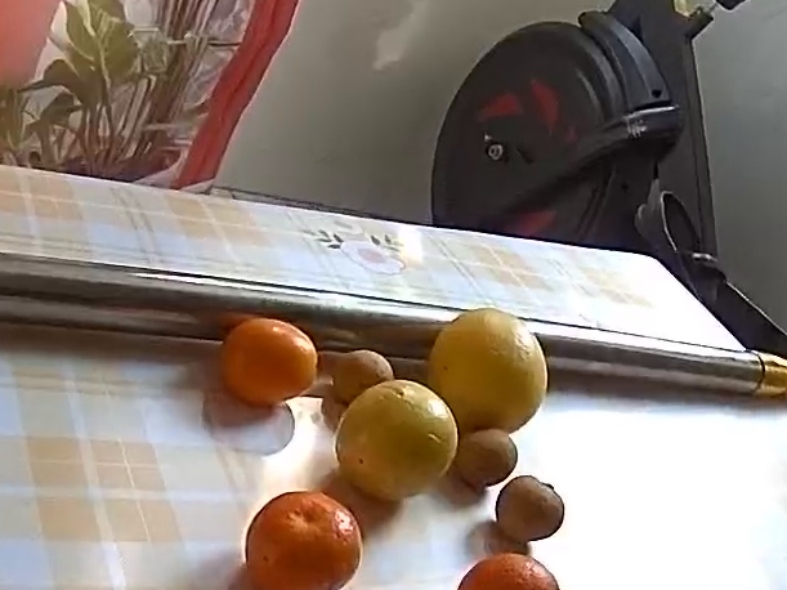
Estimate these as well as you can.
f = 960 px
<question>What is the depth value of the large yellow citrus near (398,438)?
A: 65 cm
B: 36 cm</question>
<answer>B</answer>
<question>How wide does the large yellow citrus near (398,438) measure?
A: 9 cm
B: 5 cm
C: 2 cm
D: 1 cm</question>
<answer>B</answer>
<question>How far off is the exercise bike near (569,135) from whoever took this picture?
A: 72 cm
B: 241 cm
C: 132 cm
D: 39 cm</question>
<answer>C</answer>
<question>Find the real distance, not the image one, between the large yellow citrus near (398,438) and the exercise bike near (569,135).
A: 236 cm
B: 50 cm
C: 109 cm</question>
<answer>C</answer>
